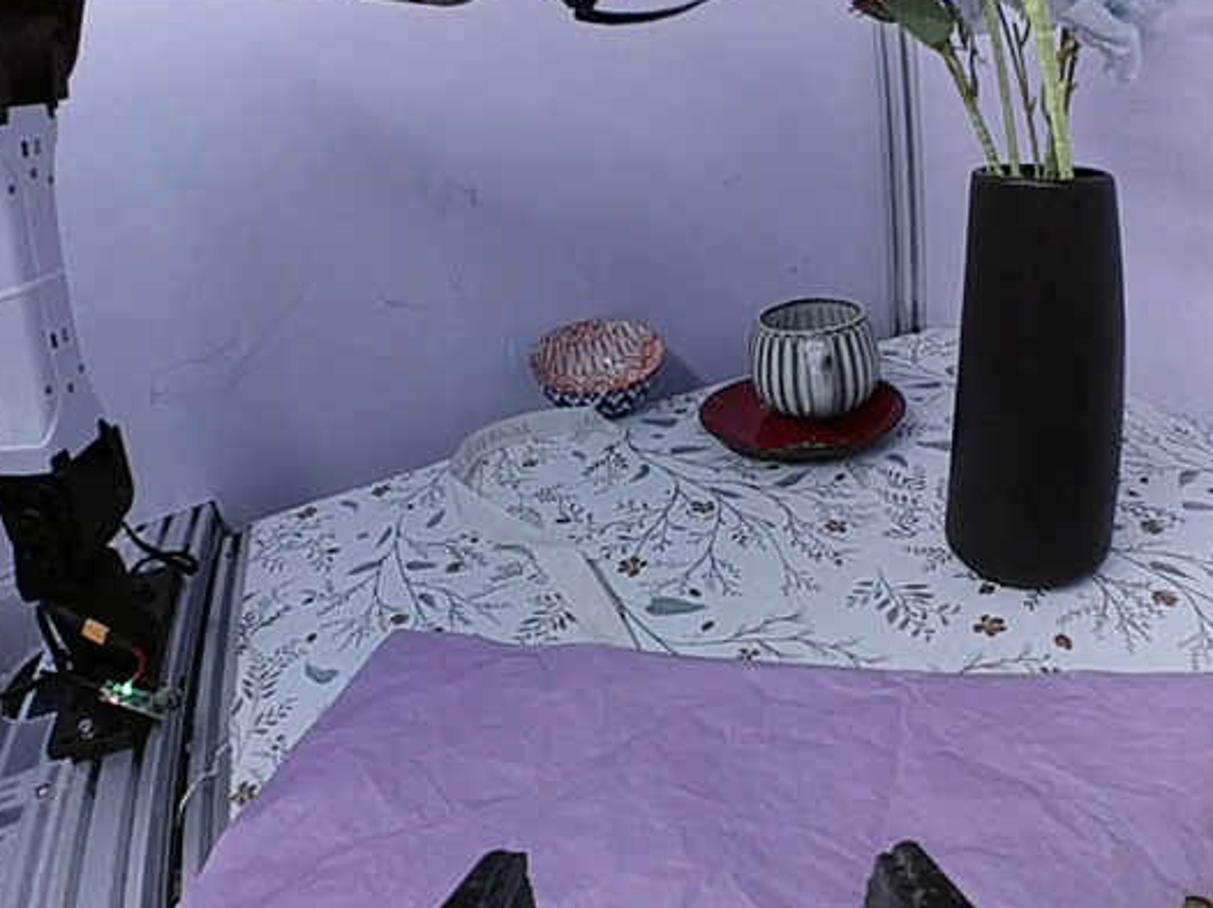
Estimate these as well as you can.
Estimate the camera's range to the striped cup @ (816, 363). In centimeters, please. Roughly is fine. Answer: About 53 centimeters.
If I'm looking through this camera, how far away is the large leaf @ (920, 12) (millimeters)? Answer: Somewhere near 324 millimeters.
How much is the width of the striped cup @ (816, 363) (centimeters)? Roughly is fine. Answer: It's about 10 centimeters across.
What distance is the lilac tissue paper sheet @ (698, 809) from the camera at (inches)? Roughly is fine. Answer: Approximately 12 inches.
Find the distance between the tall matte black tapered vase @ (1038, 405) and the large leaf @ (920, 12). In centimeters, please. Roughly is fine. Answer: It comes to 20 centimeters.
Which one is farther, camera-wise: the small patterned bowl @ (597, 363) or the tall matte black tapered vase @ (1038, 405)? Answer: The small patterned bowl is further.
